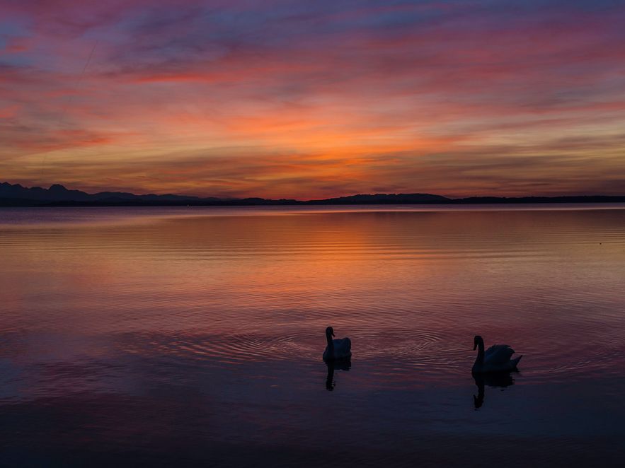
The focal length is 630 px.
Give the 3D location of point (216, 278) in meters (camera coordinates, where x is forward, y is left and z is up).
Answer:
(35.24, 5.35, -2.52)

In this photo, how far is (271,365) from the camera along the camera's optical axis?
57.9 ft

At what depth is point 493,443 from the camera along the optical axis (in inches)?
490

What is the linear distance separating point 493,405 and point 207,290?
19.2 m

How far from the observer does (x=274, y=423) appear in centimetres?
1355

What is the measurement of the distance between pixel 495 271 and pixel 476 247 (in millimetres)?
17446

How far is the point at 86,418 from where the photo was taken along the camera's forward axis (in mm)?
13846

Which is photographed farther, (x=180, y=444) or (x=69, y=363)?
(x=69, y=363)

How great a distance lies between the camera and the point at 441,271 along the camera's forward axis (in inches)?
1486

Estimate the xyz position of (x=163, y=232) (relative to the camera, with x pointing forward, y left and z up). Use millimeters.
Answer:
(80278, 18930, 126)

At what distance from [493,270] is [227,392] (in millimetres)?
26317

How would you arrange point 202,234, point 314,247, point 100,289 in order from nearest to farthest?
point 100,289, point 314,247, point 202,234

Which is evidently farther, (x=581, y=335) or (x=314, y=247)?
(x=314, y=247)

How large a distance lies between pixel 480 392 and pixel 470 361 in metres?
2.47

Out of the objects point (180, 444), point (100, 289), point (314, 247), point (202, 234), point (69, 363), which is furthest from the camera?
point (202, 234)

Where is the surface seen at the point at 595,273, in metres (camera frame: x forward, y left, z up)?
(36.08, -16.45, -2.33)

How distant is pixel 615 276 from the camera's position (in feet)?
114

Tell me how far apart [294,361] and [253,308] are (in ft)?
27.0

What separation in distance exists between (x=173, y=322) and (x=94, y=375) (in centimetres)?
672

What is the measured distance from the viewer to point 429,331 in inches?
841

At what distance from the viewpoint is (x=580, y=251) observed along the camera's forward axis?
50.1 metres

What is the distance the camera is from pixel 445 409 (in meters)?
14.2
